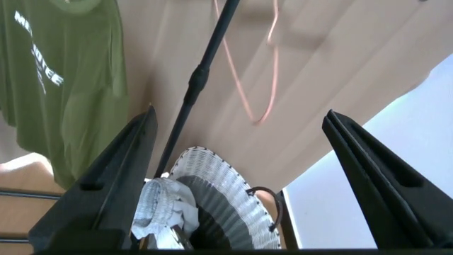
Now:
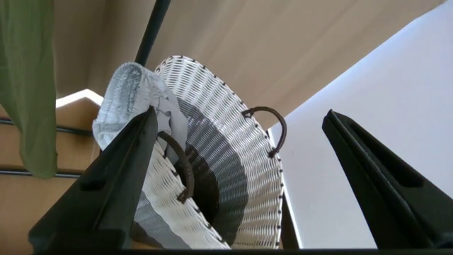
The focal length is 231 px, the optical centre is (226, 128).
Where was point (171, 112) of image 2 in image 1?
[183, 210]
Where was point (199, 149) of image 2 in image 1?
[215, 216]
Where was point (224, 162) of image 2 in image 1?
[235, 230]
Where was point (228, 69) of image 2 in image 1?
[239, 143]
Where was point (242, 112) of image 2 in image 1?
[246, 191]
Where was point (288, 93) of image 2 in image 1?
[296, 158]
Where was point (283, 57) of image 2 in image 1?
[285, 133]
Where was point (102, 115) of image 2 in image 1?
[136, 213]
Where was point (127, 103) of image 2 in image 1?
[152, 205]
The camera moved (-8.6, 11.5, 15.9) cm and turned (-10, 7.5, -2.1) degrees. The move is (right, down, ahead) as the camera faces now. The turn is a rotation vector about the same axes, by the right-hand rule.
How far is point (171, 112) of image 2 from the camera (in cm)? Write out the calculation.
In image 1: (183, 210)
Lens distortion: small
Corrected for the turn = (183, 210) rotated by (10, -7.5, 2.1) degrees = (151, 167)
Disparity in y = 167 - 112 = 55 px
Pixels from centre = 167 - 128 = 39 px
Depth = (focal length * move down - pixels from centre * move ahead) / disparity = (231 * 11.5 - 39 * 15.9) / 55 = (2656.5 - 620.1) / 55 = 2036.4 / 55 = 37.0 cm
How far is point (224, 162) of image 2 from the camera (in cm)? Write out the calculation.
In image 1: (235, 230)
Lens distortion: small
Corrected for the turn = (235, 230) rotated by (10, -7.5, 2.1) degrees = (202, 185)
Disparity in y = 185 - 162 = 23 px
Pixels from centre = 185 - 128 = 57 px
Depth = (focal length * move down - pixels from centre * move ahead) / disparity = (231 * 11.5 - 57 * 15.9) / 23 = (2656.5 - 906.3) / 23 = 1750.2 / 23 = 76.1 cm
